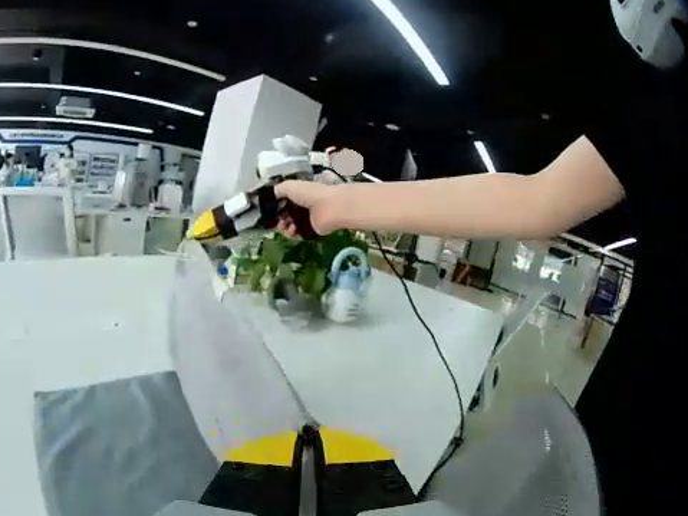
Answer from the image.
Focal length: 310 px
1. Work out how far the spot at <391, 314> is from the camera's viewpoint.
about 106.1 cm
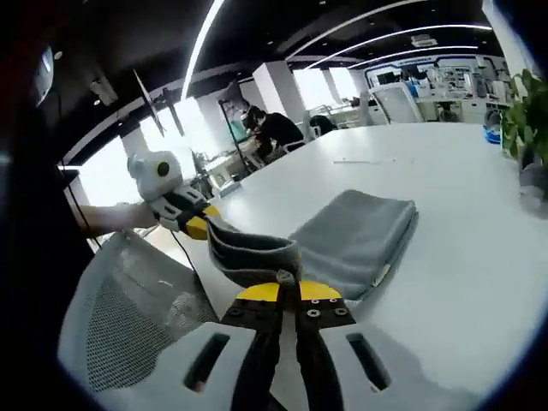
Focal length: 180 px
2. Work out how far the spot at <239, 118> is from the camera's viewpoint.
about 194.4 cm
